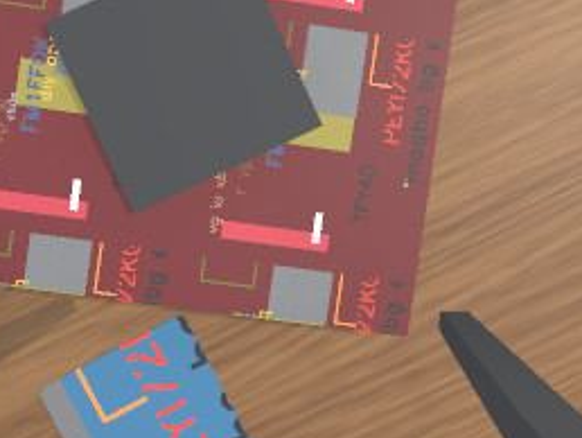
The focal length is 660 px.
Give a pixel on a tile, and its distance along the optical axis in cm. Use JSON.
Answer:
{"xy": [183, 73], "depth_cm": 19.5}

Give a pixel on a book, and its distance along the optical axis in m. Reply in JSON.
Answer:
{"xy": [7, 134], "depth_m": 0.189}

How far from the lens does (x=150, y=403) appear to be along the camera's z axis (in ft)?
0.738

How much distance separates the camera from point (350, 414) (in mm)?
241

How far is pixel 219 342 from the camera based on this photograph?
22.8 centimetres

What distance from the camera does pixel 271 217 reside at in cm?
20.9

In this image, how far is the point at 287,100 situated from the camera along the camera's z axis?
0.203 meters

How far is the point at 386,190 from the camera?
8.50 inches
